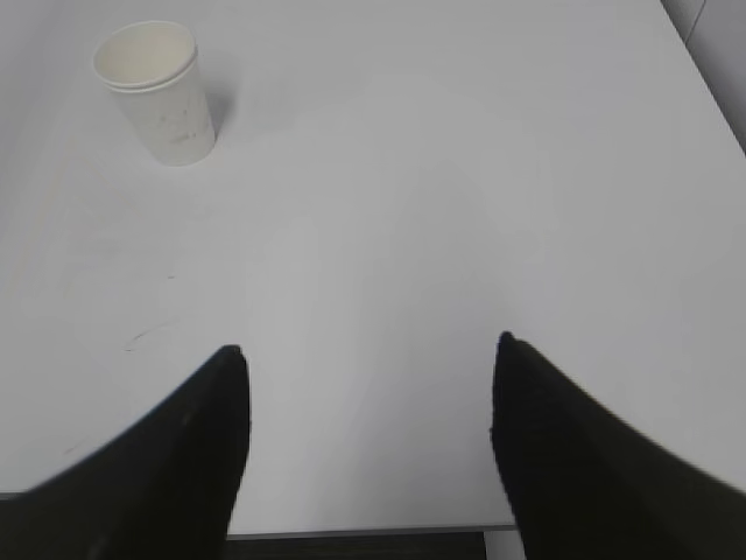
(1) How far must you still advance to be level with the cup (centimeters)? Round it.
Solution: Roughly 37 centimetres ahead of the tips.
